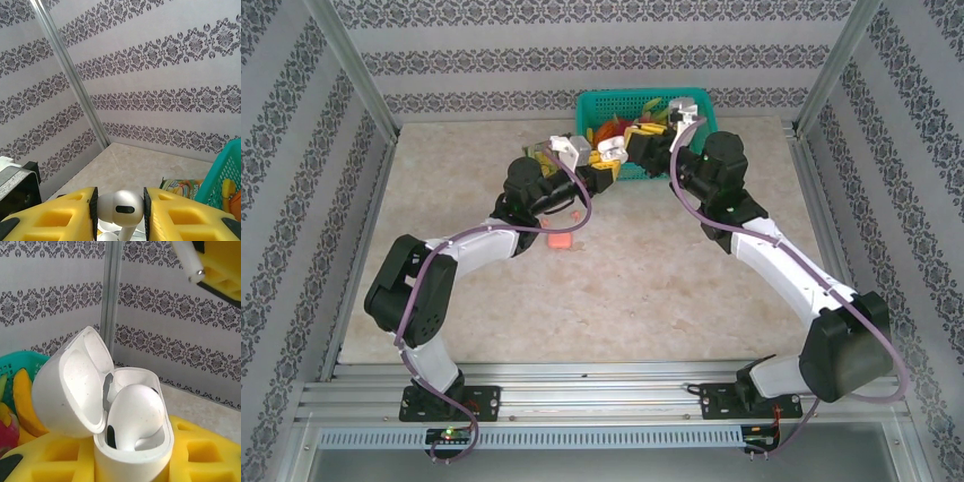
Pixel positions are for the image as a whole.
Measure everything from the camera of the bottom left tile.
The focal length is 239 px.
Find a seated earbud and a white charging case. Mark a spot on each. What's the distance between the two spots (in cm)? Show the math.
Seated earbud: pixel (134, 416), depth ~ 6.0 cm
White charging case: pixel (139, 453), depth ~ 5.6 cm
Difference in the image plane ~ 0.8 cm
Depth difference = 6.0 - 5.6 = 0.4 cm
Distance = sqrt(difference in the image plane**2 + depth difference**2) = sqrt(0.8**2 + 0.4**2) = 0.9 cm
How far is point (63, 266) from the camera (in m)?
0.569
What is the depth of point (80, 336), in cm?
8.3
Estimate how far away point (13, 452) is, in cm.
6.5
